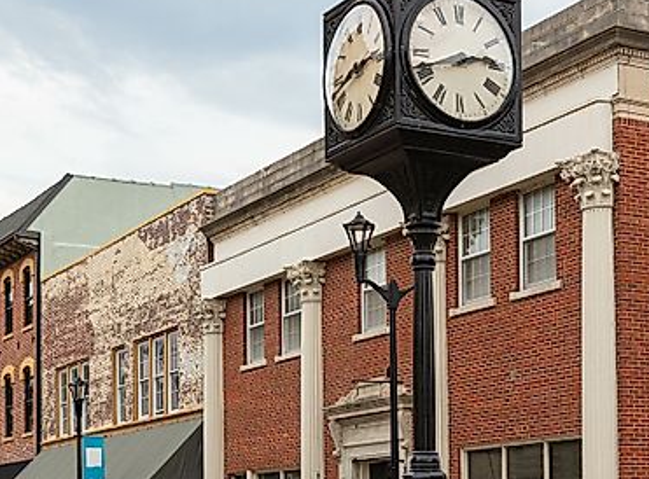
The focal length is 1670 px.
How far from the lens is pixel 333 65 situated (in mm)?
12098

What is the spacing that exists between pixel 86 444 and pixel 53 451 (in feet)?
27.7

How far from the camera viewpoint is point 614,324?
2235 cm

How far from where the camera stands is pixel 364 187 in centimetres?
2931

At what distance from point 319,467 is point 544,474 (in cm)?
769

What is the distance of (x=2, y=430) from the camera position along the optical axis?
51517 mm

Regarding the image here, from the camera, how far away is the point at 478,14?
11488mm

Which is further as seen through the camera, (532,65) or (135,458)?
(135,458)

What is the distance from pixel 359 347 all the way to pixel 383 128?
18.5 m

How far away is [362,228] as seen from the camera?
21905 mm

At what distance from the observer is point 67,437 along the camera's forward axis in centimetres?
4526

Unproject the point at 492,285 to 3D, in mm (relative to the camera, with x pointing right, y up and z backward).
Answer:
(2547, -702, -25308)

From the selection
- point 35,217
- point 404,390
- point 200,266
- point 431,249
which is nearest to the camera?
point 431,249

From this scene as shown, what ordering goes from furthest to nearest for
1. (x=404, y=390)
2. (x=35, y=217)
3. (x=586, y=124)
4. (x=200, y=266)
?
(x=35, y=217)
(x=200, y=266)
(x=404, y=390)
(x=586, y=124)

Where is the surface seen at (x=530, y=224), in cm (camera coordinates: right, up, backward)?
(304, 22, -2459)

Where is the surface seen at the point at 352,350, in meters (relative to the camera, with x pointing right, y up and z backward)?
(0.50, -1.97, -29.62)

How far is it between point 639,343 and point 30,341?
29.3m

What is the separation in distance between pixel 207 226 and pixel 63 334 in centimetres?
1163

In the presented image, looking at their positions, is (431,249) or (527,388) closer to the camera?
(431,249)

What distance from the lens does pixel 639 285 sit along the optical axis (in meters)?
22.5

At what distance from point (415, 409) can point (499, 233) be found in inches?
569

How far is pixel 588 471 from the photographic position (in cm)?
2226
